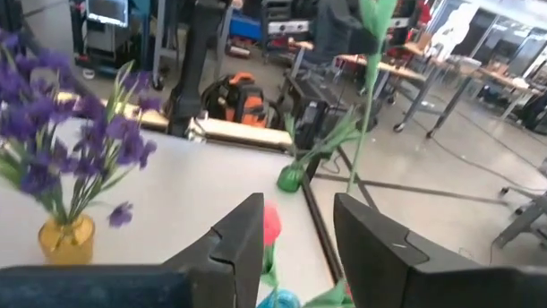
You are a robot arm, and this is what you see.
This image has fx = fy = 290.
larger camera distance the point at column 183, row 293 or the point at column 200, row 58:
The point at column 200, row 58
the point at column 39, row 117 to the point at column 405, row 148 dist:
147.9 inches
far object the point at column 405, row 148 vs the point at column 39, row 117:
The point at column 405, row 148
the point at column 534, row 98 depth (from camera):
196.0 inches
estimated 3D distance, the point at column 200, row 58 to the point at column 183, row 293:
28.2 inches
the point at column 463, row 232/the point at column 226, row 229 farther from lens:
The point at column 463, row 232
